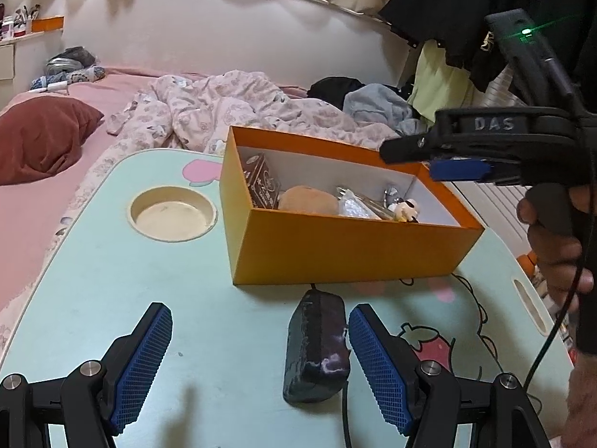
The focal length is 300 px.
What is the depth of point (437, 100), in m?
0.90
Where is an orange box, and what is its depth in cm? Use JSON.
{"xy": [274, 246], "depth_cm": 18.4}
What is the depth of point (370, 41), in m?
1.20
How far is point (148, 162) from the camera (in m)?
0.30
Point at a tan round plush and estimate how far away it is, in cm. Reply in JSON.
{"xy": [301, 199], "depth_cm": 25.6}
